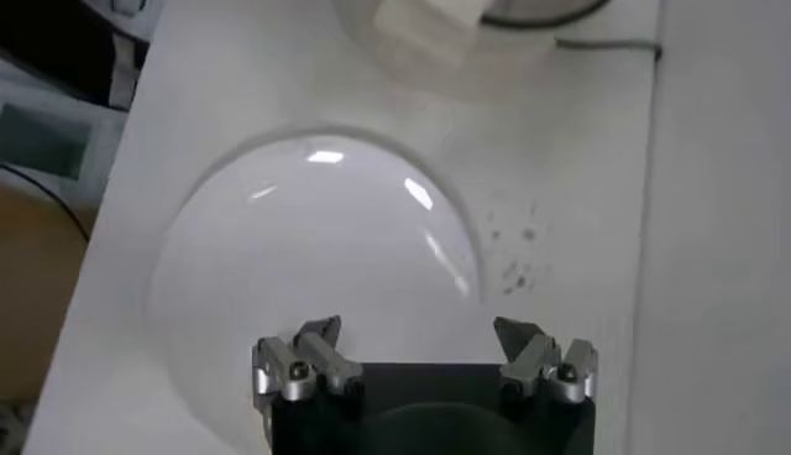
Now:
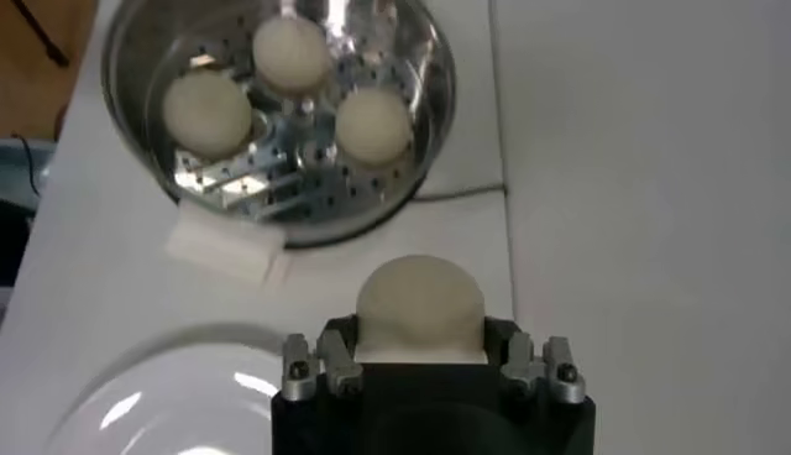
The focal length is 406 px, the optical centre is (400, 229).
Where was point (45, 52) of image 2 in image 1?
out of view
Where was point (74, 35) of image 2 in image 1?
out of view
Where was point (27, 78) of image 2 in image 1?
out of view
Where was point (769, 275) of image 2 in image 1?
out of view
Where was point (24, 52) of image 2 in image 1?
out of view
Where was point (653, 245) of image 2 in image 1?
out of view
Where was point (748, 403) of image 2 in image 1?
out of view
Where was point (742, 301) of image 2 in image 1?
out of view
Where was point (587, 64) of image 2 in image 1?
out of view
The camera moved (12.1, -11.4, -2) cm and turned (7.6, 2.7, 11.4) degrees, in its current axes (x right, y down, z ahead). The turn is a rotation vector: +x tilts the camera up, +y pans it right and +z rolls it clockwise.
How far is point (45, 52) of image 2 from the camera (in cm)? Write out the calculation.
Match in image 1: out of view, so can't triangulate
Depth: about 127.6 cm
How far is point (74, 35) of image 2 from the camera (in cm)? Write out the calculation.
Match in image 1: out of view, so can't triangulate
Depth: about 131.0 cm
